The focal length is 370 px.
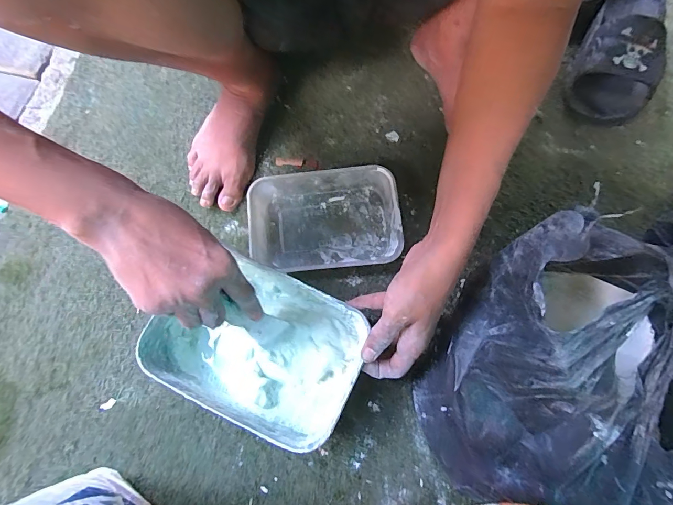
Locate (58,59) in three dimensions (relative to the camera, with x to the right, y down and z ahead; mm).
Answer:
(-432, -301, 580)

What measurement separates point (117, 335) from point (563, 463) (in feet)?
1.49

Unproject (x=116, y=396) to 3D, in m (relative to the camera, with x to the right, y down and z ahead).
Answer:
(-0.244, 0.160, 0.412)

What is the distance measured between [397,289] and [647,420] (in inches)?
8.07

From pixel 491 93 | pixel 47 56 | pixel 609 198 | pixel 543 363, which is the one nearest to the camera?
pixel 543 363

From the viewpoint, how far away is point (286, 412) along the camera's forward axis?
37.6 cm

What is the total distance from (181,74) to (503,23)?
44.2 centimetres

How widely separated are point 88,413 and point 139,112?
0.39 meters

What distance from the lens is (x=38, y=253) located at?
46.2 centimetres

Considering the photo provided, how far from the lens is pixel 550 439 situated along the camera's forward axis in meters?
0.29

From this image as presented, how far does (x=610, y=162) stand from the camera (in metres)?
0.48

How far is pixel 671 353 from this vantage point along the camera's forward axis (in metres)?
0.26

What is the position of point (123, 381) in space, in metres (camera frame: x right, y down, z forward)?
(-0.237, 0.144, 0.416)

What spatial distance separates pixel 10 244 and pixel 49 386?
19.4 centimetres

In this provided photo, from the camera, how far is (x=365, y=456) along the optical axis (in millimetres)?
393

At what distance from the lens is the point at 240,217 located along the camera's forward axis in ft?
1.54

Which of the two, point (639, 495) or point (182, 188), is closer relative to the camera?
point (639, 495)

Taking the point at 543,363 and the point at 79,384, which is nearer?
the point at 543,363

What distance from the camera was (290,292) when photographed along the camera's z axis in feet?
1.37

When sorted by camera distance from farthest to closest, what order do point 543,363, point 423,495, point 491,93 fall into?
1. point 423,495
2. point 491,93
3. point 543,363

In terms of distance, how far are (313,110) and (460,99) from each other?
0.25 m

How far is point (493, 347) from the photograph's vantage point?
0.30m

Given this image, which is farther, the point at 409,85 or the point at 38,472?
the point at 409,85
